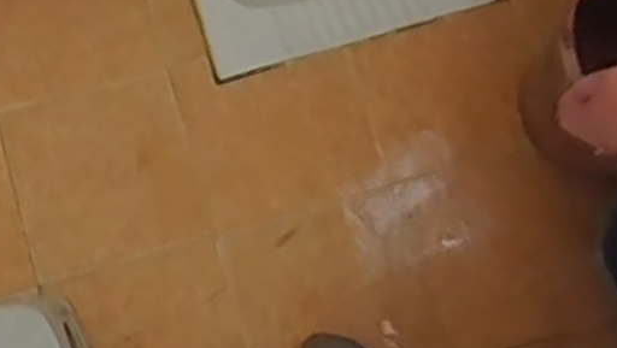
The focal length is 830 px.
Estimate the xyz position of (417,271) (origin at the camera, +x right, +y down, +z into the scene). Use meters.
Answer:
(0.167, 0.157, 1.397)

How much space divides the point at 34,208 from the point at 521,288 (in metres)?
0.786

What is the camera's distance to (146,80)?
1.370 m

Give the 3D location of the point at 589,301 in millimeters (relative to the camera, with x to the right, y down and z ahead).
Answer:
(423, 199, 1406)

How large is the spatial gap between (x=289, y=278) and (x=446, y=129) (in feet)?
1.203

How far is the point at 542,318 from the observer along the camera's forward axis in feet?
4.595

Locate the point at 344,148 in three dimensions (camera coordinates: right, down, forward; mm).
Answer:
(53, -41, 1412)

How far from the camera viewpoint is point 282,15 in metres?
1.450

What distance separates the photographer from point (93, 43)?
1374mm

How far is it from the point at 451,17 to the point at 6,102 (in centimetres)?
76.7

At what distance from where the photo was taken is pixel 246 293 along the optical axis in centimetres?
131.4

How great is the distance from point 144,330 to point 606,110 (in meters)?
0.847

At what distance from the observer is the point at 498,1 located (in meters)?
1.518

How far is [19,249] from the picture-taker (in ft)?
4.170

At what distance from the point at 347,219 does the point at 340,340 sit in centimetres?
20.3

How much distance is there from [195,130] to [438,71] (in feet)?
1.382

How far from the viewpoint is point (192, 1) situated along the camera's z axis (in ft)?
4.642

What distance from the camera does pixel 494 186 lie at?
4.732ft
